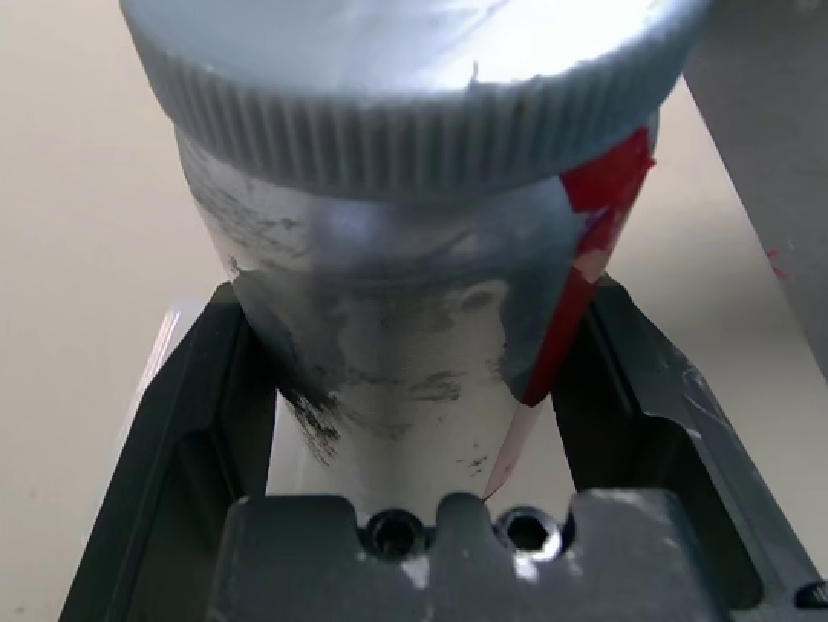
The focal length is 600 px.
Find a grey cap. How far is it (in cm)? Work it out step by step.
Position in the image: (357, 40)
Edge pixels: (135, 40), (691, 40)
Size in pixels = 691 − 135 = 556 px
Physical size ≈ 5.0 cm
Depth = focal length × physical size / size in pixels = 600 × 5.0 / 556 = 5.4 cm
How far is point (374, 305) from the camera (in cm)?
6.7
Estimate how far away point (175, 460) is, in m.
0.075
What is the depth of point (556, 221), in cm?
6.1
